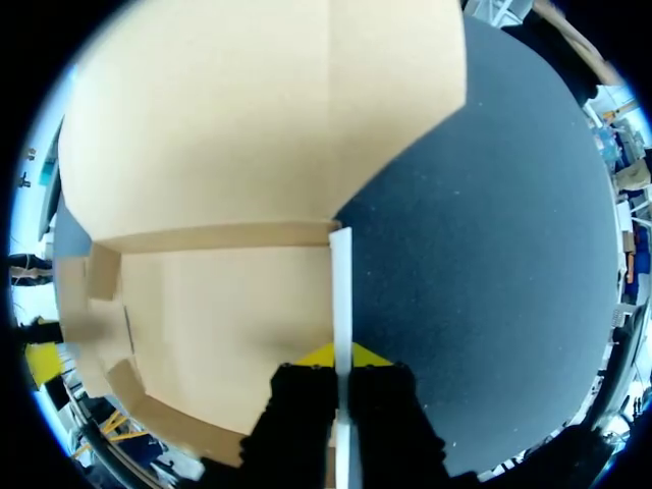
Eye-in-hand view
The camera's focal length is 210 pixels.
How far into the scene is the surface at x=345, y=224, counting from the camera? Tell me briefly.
About 11.1 cm from the camera.
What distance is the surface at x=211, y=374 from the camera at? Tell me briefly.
Approximately 11.1 cm.
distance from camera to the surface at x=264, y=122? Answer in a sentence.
The camera is 11.2 cm from the surface at x=264, y=122.
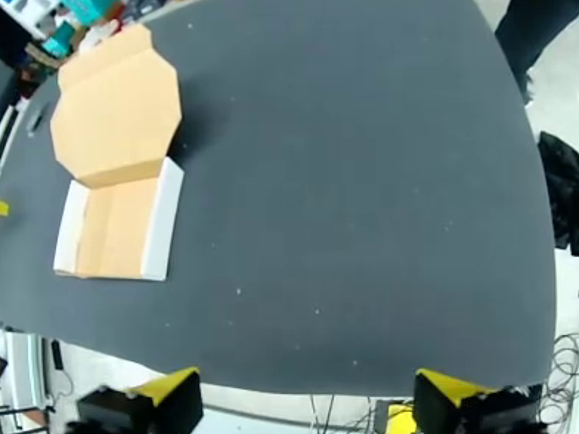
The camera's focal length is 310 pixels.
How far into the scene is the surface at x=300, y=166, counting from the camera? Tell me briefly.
About 34.4 cm from the camera.
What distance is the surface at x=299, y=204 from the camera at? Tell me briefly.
Approximately 32.9 cm.
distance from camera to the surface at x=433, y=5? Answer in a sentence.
The camera is 38.9 cm from the surface at x=433, y=5.
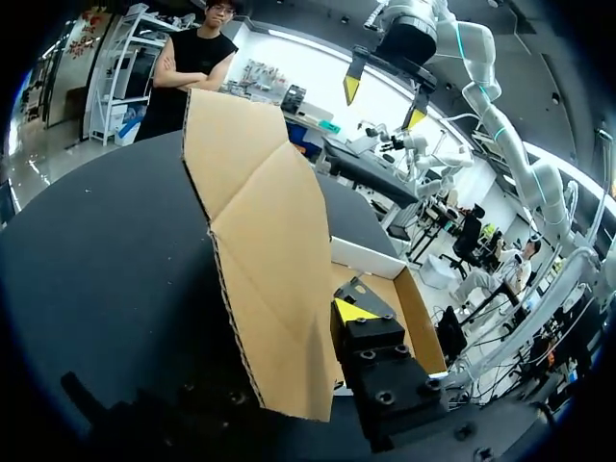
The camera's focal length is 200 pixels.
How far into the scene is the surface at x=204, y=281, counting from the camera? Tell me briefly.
About 18.0 cm from the camera.
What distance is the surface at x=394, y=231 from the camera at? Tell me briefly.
Approximately 178.1 cm.
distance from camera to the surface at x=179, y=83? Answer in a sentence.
The camera is 67.6 cm from the surface at x=179, y=83.
